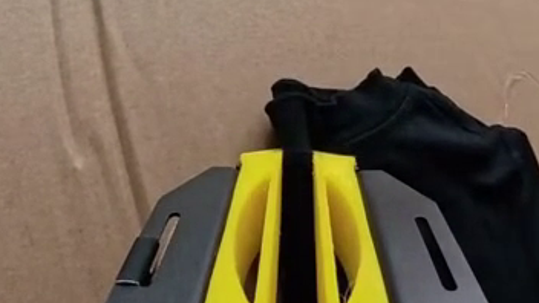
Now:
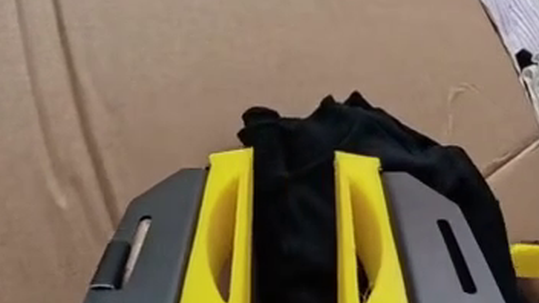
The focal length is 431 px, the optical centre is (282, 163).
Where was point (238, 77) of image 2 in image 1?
[281, 42]
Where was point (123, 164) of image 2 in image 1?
[149, 126]
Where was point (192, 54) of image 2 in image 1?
[233, 15]
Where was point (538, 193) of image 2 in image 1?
out of view
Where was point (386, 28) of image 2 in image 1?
[442, 7]
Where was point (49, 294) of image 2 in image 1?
[56, 262]
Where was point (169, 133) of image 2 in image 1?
[202, 97]
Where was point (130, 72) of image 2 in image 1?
[164, 30]
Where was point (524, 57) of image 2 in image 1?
out of view
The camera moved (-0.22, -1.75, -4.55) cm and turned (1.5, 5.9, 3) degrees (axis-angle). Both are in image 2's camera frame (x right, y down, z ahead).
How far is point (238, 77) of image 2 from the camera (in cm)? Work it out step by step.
In image 1: (281, 42)
Lens distortion: small
With the camera's turn undone = (281, 42) rotated by (-1.5, -5.9, -3) degrees = (231, 55)
Shift in y = 55 − 77 = -22 px
Pixels from centre = 55 − 163 = -108 px
Depth = (focal length × move down − pixels from centre × move ahead) ÷ shift = (431 × (-1.75) − (-108) × (-4.55)) ÷ (-22) = (-754.25 − 491.4) ÷ (-22) = -1245.65 ÷ (-22) = 56.6 cm
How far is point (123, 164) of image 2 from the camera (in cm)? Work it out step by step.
In image 1: (149, 126)
Lens distortion: too large to triangulate
Estimated depth ≈ 41.0 cm
